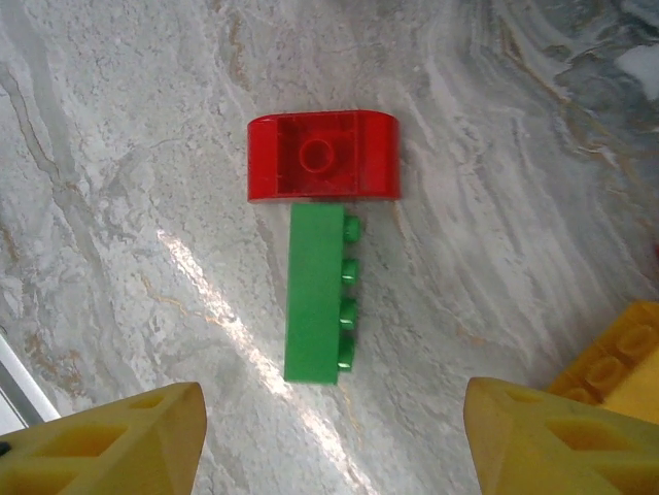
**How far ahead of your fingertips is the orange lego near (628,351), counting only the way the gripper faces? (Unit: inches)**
1.7 inches

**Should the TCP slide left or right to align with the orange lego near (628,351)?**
Right

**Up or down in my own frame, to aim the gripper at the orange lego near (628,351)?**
Down

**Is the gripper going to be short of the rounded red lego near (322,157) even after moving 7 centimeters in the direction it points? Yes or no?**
Yes

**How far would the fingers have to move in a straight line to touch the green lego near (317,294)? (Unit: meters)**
0.052 meters

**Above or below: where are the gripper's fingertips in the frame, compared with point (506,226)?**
Below

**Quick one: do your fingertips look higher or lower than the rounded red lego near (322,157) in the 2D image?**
Lower

